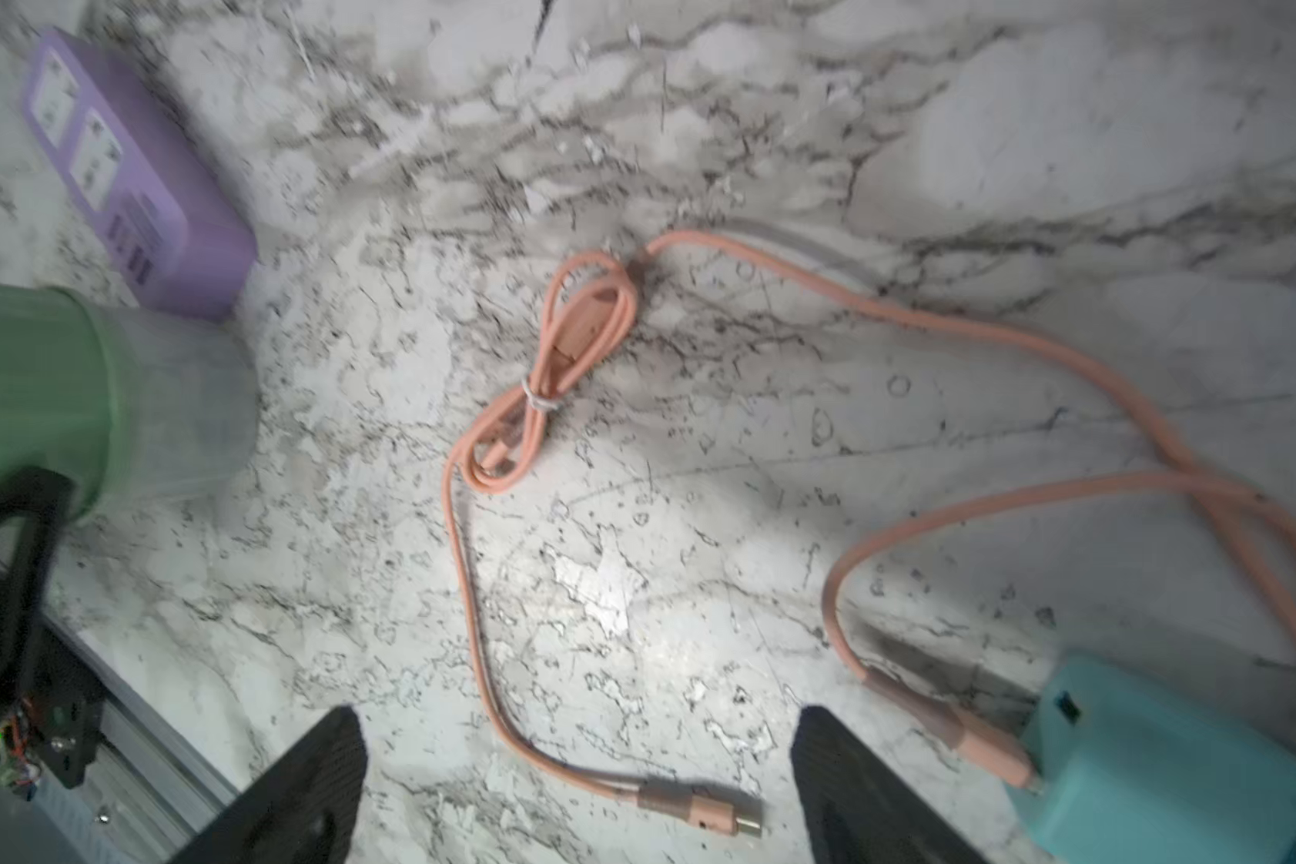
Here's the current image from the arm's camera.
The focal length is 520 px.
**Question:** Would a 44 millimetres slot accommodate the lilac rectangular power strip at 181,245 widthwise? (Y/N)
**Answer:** N

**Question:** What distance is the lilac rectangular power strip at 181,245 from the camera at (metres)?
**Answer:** ~0.226 metres

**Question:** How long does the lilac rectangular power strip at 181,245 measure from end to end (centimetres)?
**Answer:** ~16.7 centimetres

